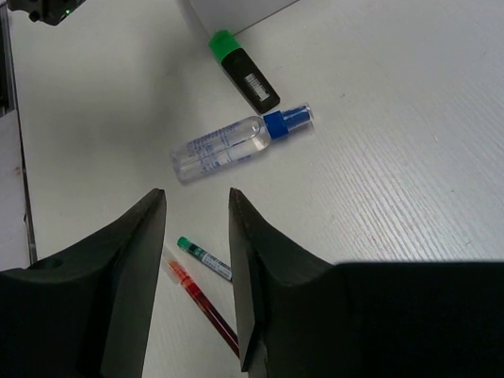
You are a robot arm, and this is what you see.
From the hand's current position, the green pen at (221,269) is to the right.
Relative to the jaws, the side-to-side position of the red-filled pen at (172,267) is 3 centimeters left.
In the gripper's forward direction, the gap from the tips to the red-filled pen at (172,267) measures 5 centimeters.
